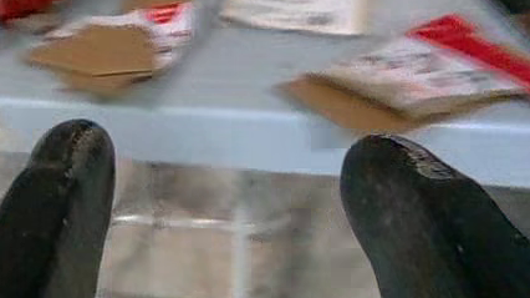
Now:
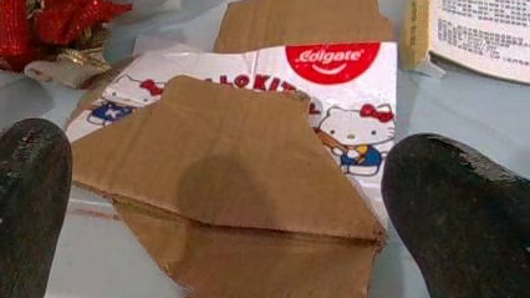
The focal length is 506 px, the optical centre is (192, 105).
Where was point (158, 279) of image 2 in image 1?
[65, 90]
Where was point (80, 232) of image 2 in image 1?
[33, 79]
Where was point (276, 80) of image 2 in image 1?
[137, 24]
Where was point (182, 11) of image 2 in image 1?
[102, 0]
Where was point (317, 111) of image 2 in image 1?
[151, 35]
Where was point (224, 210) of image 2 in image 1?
[96, 66]
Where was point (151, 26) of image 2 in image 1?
[81, 7]
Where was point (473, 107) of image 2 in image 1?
[237, 37]
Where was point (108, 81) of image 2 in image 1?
[53, 29]
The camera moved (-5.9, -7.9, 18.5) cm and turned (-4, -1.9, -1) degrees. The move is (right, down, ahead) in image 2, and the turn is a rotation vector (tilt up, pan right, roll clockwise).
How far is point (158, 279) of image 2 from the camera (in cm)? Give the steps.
Same point in image 1: (65, 90)
Lens distortion: small
Corrected for the turn = (65, 90) rotated by (4, 1.9, 1) degrees = (83, 53)
Parallax in y = 53 - 279 = -226 px
Pixels from centre = 53 - 105 = -52 px
Depth = (focal length * move down - pixels from centre * move ahead) / parallax = (506 * (-7.9) - (-52) * 18.5) / (-226) = (-3997.4 - (-962)) / (-226) = -3035.4 / (-226) = 13.4 cm
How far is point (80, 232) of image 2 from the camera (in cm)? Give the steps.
Same point in image 1: (33, 79)
Lens distortion: small
Corrected for the turn = (33, 79) rotated by (4, 1.9, 1) degrees = (51, 41)
Parallax in y = 41 - 232 = -191 px
Pixels from centre = 41 - 105 = -64 px
Depth = (focal length * move down - pixels from centre * move ahead) / parallax = (506 * (-7.9) - (-64) * 18.5) / (-191) = (-3997.4 - (-1184)) / (-191) = -2813.4 / (-191) = 14.7 cm
